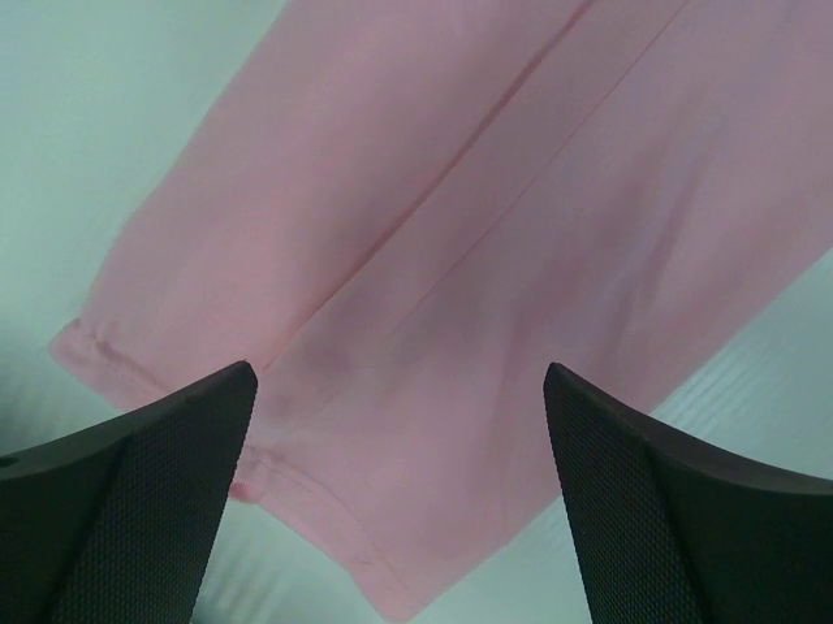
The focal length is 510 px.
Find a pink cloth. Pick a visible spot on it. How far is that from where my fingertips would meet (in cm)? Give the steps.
Where the fingertips would meet: pixel (395, 374), depth ≈ 14.9 cm
Pink cloth: pixel (435, 198), depth ≈ 20.7 cm
Ahead = object depth − fingertip depth = 20.7 − 14.9 = 5.8 cm
Right of the fingertips ≈ 1.4 cm
Down from the fingertips ≈ -6.5 cm
Total distance = √(ahead² + right² + down²) = √(5.8² + 1.4² + (-6.5)²) = 8.8 cm
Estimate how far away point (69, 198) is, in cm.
23.3
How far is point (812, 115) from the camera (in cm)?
17.7
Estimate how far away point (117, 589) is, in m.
0.085
